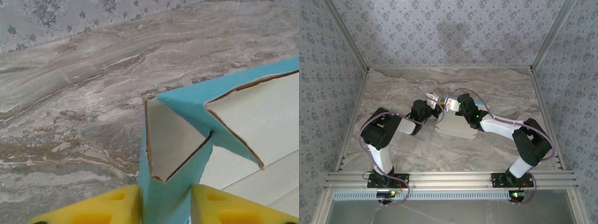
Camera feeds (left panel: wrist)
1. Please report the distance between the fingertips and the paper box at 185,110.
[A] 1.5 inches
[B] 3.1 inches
A
